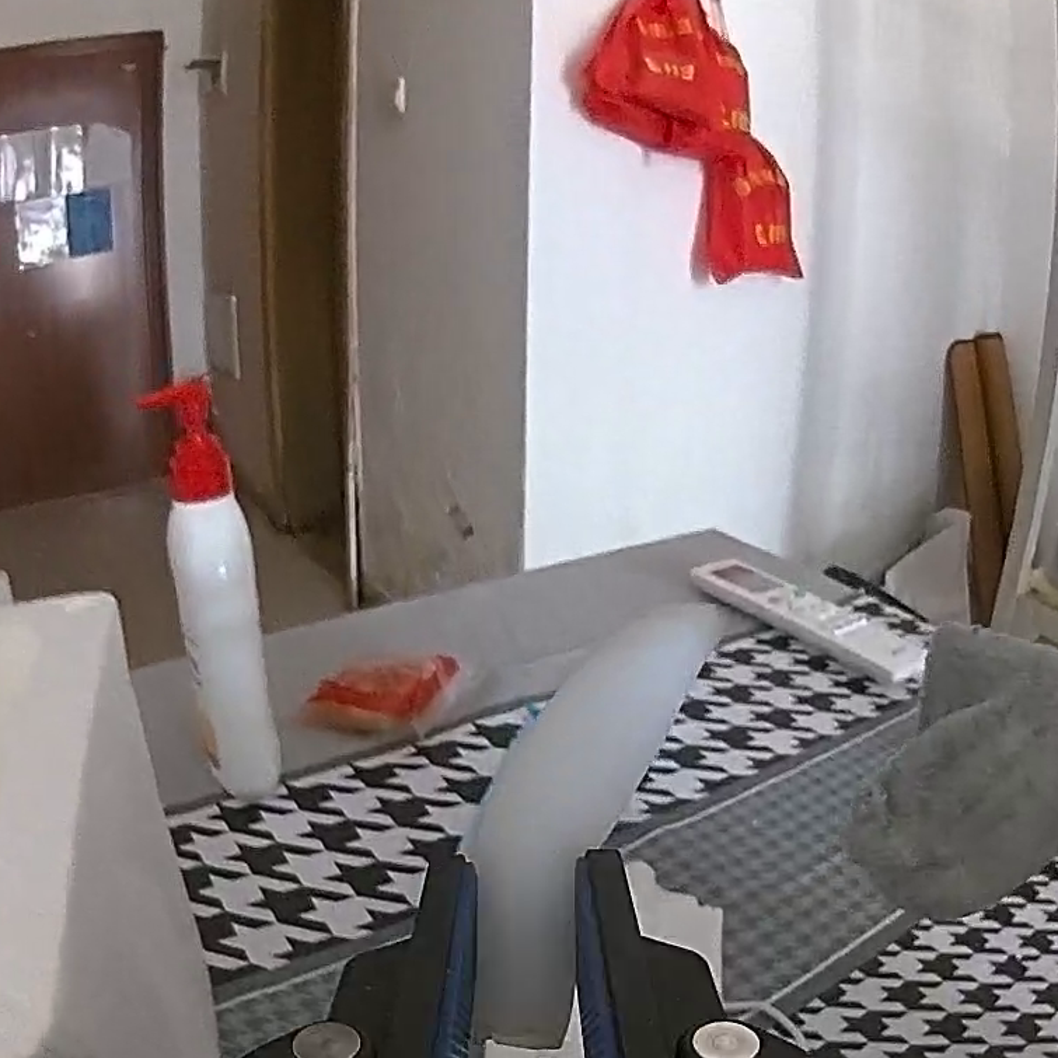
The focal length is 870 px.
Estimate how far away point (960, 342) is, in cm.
206.9
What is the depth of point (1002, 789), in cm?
16.2
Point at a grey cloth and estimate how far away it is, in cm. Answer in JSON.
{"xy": [1006, 788], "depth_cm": 16.1}
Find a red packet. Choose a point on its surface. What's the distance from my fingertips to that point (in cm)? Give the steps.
Where the fingertips would meet: pixel (519, 879), depth: about 13.1 cm
Red packet: pixel (383, 688), depth: about 46.5 cm
Forward = object depth - fingertip depth = 46.5 - 13.1 = 33.4 cm
Right of the fingertips: about -7.5 cm
Down from the fingertips: about -1.6 cm
Total distance = sqrt(forward^2 + right^2 + down^2) = sqrt(33.4^2 + (-7.5)^2 + (-1.6)^2) = 34.3 cm
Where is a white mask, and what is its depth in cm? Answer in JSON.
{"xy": [663, 914], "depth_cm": 32.9}
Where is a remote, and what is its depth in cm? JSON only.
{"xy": [810, 618], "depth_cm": 56.1}
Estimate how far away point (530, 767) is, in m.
0.13
